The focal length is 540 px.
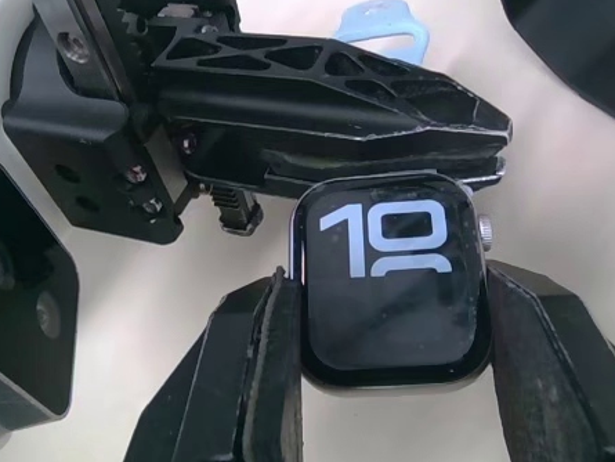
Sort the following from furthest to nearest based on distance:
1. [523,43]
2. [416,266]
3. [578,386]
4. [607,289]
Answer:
[523,43] > [607,289] > [416,266] > [578,386]

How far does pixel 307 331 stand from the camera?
94 millimetres

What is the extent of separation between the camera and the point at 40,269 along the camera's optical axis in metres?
0.11

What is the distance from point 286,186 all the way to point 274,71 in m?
0.03

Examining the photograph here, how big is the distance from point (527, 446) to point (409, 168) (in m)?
0.06

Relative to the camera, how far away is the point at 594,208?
145mm

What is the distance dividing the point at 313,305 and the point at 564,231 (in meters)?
0.09

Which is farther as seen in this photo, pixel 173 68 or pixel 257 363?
pixel 173 68

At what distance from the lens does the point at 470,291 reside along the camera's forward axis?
9.2 centimetres

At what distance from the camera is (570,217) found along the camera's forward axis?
14.8 centimetres

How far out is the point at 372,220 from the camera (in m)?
0.10

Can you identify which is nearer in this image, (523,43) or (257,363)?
(257,363)

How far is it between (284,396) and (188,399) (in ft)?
0.04

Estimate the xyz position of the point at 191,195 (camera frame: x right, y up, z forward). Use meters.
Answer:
(-0.028, 0.008, 0.133)

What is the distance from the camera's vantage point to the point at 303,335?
0.309 ft

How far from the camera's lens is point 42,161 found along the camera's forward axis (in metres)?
0.12

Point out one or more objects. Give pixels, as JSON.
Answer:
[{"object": "strap", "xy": [383, 20]}]

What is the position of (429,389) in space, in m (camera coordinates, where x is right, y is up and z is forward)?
(0.021, -0.027, 0.092)
